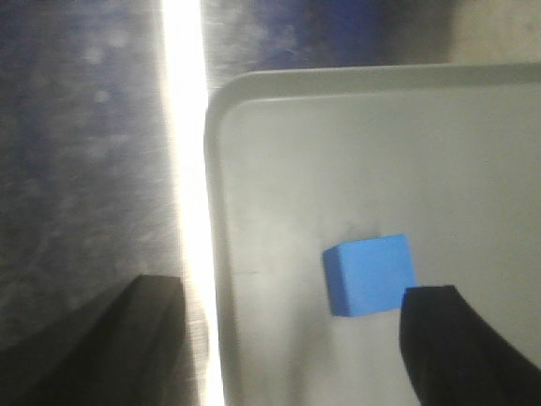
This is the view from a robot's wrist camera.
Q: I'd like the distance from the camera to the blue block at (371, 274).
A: It's 225 mm away.
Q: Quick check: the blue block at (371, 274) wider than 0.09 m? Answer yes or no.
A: No
